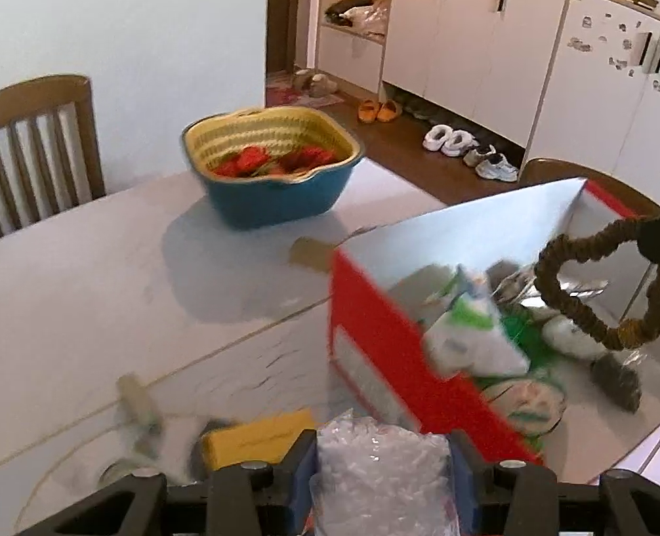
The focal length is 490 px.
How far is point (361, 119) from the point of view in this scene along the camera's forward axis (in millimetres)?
2648

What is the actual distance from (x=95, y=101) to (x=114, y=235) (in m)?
0.730

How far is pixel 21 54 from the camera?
85.0cm

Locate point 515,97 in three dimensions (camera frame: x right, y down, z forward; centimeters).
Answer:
(80.2, -78.6, 198.8)

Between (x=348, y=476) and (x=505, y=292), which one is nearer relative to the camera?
(x=348, y=476)

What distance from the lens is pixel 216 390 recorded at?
354 millimetres

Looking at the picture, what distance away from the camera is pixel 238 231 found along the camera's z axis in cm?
50.6

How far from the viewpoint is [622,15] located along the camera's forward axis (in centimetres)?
143.5

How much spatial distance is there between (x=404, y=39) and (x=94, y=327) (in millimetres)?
2426

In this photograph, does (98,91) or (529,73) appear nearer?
(98,91)

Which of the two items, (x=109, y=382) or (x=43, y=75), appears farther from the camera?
(x=43, y=75)

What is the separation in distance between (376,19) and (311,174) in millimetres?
2565

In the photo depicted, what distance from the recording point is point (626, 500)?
0.227 ft

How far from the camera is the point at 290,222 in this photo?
0.519 meters

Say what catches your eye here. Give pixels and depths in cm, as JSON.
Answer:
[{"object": "yellow carton", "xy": [257, 442], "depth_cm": 28.4}, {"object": "table", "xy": [60, 314], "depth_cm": 40.5}, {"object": "open red box", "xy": [388, 340], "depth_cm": 28.4}]

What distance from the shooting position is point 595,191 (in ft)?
1.354

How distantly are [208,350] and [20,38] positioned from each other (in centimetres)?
93.6

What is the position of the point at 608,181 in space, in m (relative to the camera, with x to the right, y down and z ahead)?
(0.387, -0.133, 0.604)
